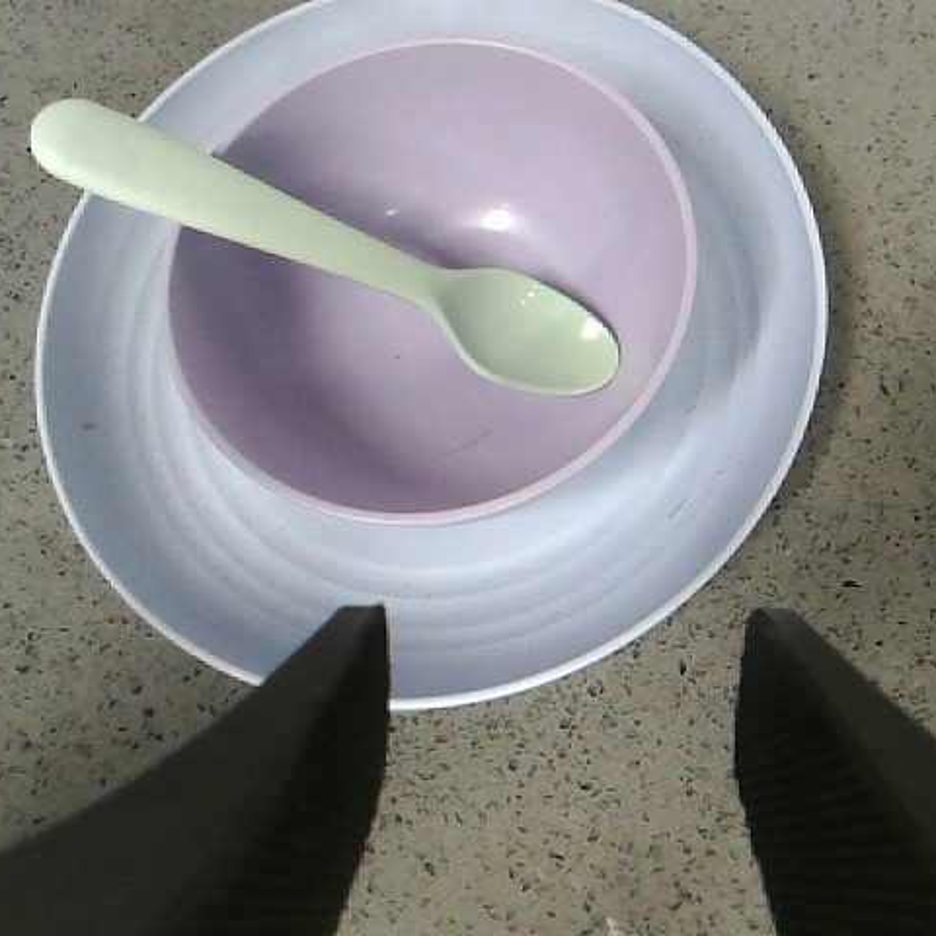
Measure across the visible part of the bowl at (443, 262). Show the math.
Actual size ~ 13.5 cm
Edge pixels: (324, 507), (546, 53)
Apparent size = sqrt((546 - 324)**2 + (507 - 53)**2) = 505 px
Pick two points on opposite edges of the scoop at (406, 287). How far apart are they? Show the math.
Actual size ~ 14.8 cm
Edge pixels: (31, 137), (614, 370)
Apparent size = sqrt((614 - 31)**2 + (370 - 137)**2) = 628 px
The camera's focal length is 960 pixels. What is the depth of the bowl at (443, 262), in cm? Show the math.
Depth = focal length * actual size / apparent size = 960 * 13.5 / 505 = 25.7 cm
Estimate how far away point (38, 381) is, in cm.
26.5
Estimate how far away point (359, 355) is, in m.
0.282
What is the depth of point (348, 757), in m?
0.098
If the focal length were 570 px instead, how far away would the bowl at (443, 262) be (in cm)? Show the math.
Depth = focal length * actual size / apparent size = 570 * 13.5 / 505 = 15.2 cm
